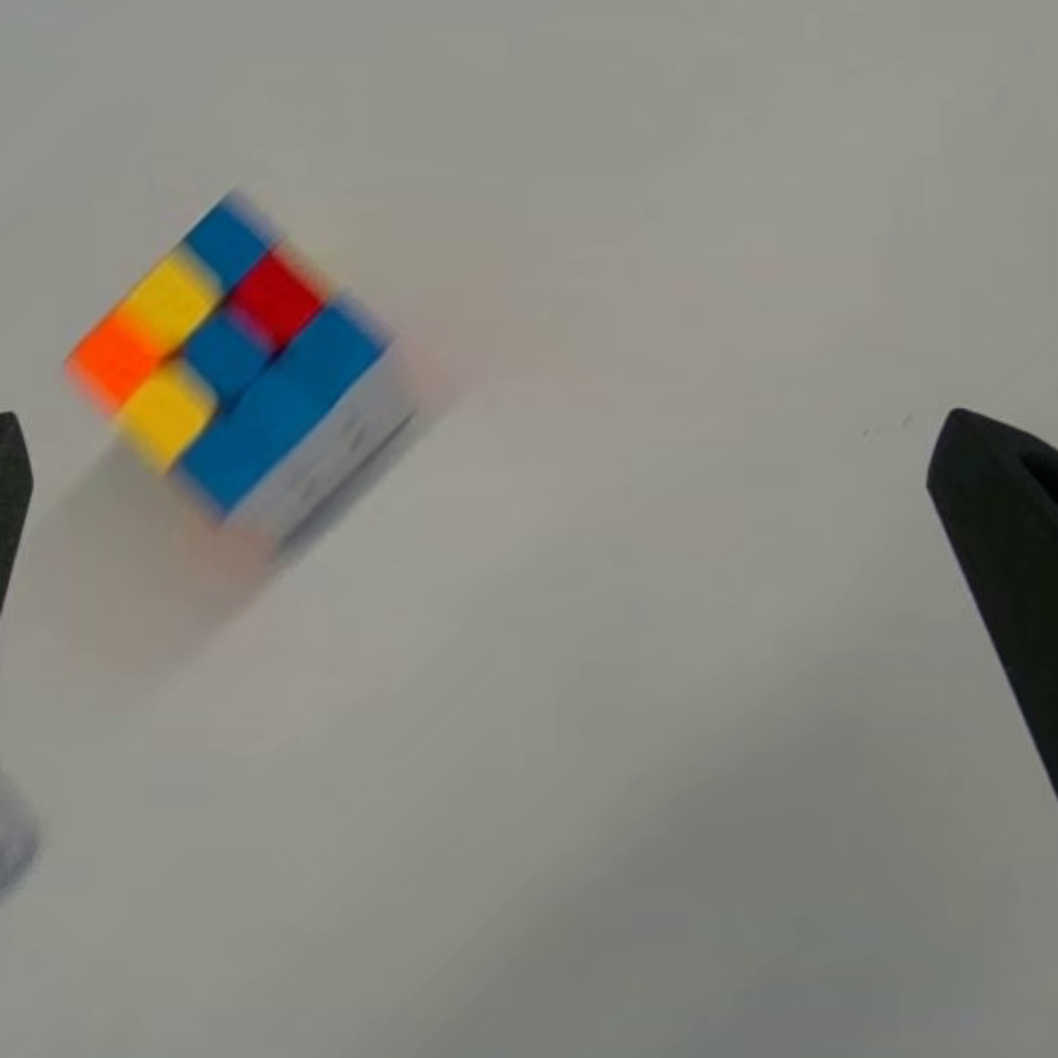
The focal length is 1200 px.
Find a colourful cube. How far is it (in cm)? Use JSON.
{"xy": [234, 364], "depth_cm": 27.5}
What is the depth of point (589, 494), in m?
0.314
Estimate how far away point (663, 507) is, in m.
0.310
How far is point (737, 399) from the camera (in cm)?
31.2
